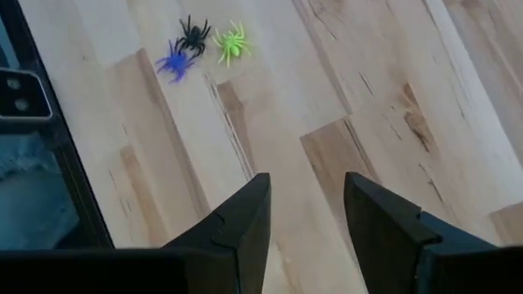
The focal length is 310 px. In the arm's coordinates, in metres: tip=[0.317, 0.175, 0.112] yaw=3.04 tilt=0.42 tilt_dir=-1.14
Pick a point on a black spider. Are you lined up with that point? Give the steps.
Black spider: at (195, 35)
Going straight down, the gripper lands at: (332, 158)
Error right in the picture ≈ -0.109 m
Error up in the picture ≈ 0.097 m
Picture right, in the arm's axes = (cos(yaw), sin(yaw)) = (cos(3.04), sin(3.04)) = (-0.995, 0.101)
Picture up, in the arm's axes = (-sin(yaw), cos(yaw)) = (-0.101, -0.995)
Move = error right × picture right + error up × picture up = -0.109 × (-0.995, 0.101) + 0.097 × (-0.101, -0.995) = (0.099, -0.108) m
Goal = tip + move = (0.317, 0.175) + (0.099, -0.108) = (0.416, 0.067) m
Distance to move = √(0.099² + (-0.108)²) = 0.147 m
Lined up (within 0.02 m)? 0.147 ≥ 0.02, so no
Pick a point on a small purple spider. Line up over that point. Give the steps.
Small purple spider: at (176, 63)
Going straight down, the gripper lands at: (332, 158)
Error right in the picture ≈ -0.125 m
Error up in the picture ≈ 0.076 m
Picture right, in the arm's axes = (cos(yaw), sin(yaw)) = (cos(3.04), sin(3.04)) = (-0.995, 0.101)
Picture up, in the arm's axes = (-sin(yaw), cos(yaw)) = (-0.101, -0.995)
Move = error right × picture right + error up × picture up = -0.125 × (-0.995, 0.101) + 0.076 × (-0.101, -0.995) = (0.117, -0.088) m
Goal = tip + move = (0.317, 0.175) + (0.117, -0.088) = (0.434, 0.087) m
Distance to move = √(0.117² + (-0.088)²) = 0.146 m
Already lined up (within 0.02 m)? 0.146 ≥ 0.02, so no
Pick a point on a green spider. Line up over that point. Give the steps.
Green spider: at (232, 43)
Going straight down, the gripper lands at: (332, 158)
Error right in the picture ≈ -0.077 m
Error up in the picture ≈ 0.089 m
Picture right, in the arm's axes = (cos(yaw), sin(yaw)) = (cos(3.04), sin(3.04)) = (-0.995, 0.101)
Picture up, in the arm's axes = (-sin(yaw), cos(yaw)) = (-0.101, -0.995)
Move = error right × picture right + error up × picture up = -0.077 × (-0.995, 0.101) + 0.089 × (-0.101, -0.995) = (0.068, -0.096) m
Goal = tip + move = (0.317, 0.175) + (0.068, -0.096) = (0.385, 0.079) m
Distance to move = √(0.068² + (-0.096)²) = 0.118 m
Already lined up (within 0.02 m)? 0.118 ≥ 0.02, so no
